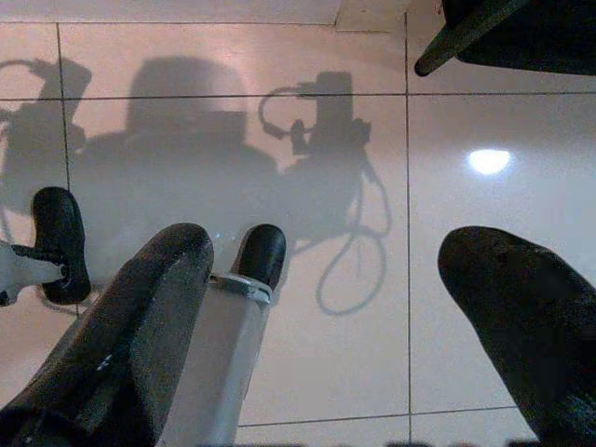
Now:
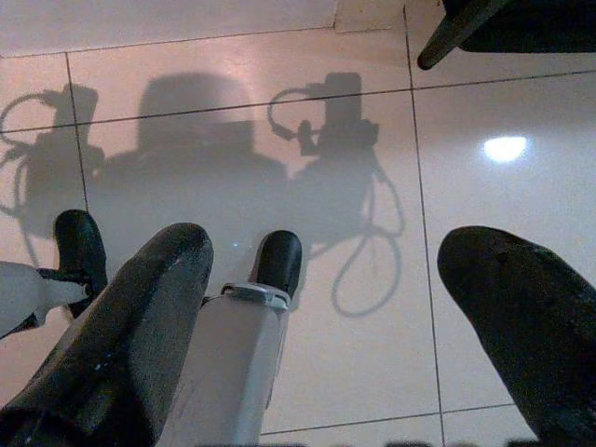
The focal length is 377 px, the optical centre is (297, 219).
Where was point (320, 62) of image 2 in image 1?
[319, 59]
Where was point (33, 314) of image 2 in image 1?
[4, 291]
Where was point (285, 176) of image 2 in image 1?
[275, 170]
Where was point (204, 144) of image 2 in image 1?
[195, 131]
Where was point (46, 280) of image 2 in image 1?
[20, 258]
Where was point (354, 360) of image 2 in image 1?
[330, 358]
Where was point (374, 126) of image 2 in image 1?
[367, 126]
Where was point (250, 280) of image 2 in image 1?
[232, 271]
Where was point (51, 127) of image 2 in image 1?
[36, 99]
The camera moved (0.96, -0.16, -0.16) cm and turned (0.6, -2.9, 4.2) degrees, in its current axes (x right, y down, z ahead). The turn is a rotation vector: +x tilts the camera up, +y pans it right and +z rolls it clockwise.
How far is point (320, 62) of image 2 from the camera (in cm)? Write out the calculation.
Match in image 1: (319, 59)
Lens distortion: small
Without the rotation = (319, 59) rotated by (-0.6, 2.9, -4.2) degrees = (326, 61)
Disparity in x = 326 − 320 = 6 px, too small to triangulate
Depth ≈ 62.2 cm
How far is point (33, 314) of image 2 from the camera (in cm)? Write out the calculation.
Match in image 1: (4, 291)
Lens distortion: small
Without the rotation = (4, 291) rotated by (-0.6, 2.9, -4.2) degrees = (39, 312)
Disparity in x = 39 − 33 = 6 px, too small to triangulate
Depth ≈ 45.0 cm
